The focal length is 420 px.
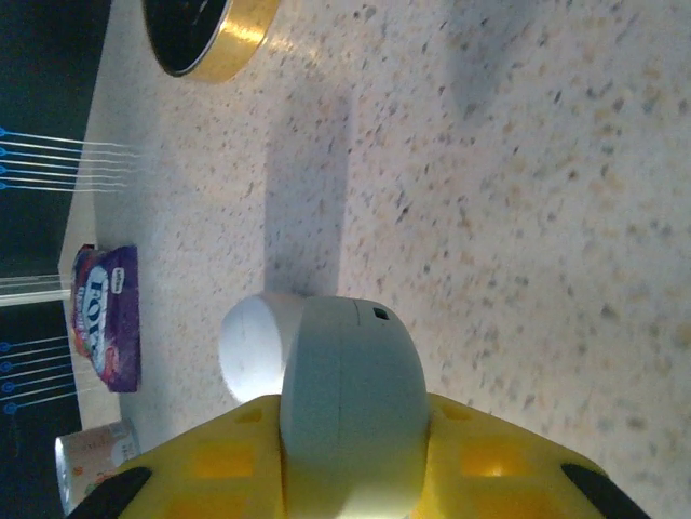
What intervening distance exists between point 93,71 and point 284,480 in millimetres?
514

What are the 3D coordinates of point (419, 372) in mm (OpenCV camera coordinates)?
(15, 22, 86)

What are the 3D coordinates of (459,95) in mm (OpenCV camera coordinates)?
(32, -48, 119)

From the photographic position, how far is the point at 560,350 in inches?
4.06

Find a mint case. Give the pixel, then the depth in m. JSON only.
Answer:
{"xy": [351, 400], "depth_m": 0.079}

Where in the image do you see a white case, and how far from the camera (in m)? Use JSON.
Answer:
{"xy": [254, 347], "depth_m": 0.166}

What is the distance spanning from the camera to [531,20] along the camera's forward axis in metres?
0.103

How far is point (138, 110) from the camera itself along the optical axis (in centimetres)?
34.6

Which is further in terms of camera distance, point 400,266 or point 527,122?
point 400,266

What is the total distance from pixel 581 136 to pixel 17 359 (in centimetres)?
95.1

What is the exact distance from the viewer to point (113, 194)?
16.83 inches

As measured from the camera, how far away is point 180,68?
220mm

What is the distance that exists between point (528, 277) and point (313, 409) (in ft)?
0.213

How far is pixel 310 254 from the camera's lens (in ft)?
0.587

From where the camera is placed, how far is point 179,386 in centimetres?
31.7

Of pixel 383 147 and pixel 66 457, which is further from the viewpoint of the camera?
pixel 66 457

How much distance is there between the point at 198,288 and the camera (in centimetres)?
27.6

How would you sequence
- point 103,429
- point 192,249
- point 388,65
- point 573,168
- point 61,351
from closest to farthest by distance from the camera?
1. point 573,168
2. point 388,65
3. point 192,249
4. point 103,429
5. point 61,351

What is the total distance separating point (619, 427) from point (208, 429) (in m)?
0.089
